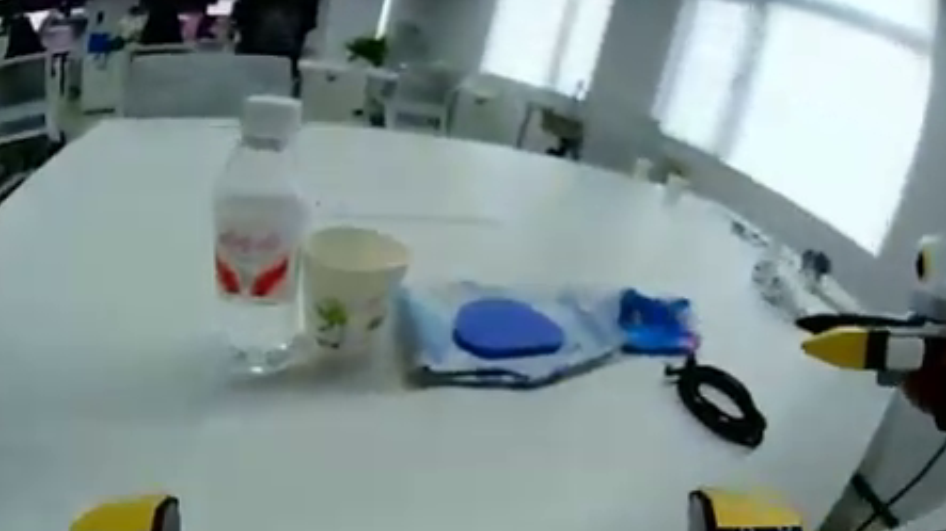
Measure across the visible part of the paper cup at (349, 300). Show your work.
Real span ~ 9.1 cm
Edges: (342, 350), (360, 226)
Span in pixels = sqrt((360 - 342)**2 + (350 - 226)**2) = 125 px
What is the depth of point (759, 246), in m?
1.164
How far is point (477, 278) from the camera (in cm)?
48.8
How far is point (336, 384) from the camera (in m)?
0.306
